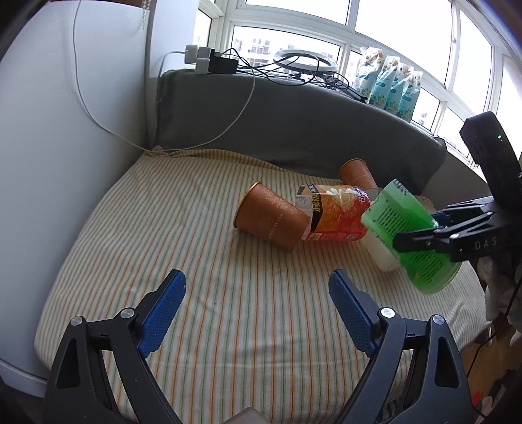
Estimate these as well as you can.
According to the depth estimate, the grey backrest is 41.6 cm from the camera.
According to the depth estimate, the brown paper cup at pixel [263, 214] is 23.9 cm from the camera.
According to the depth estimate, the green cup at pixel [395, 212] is 15.4 cm from the camera.
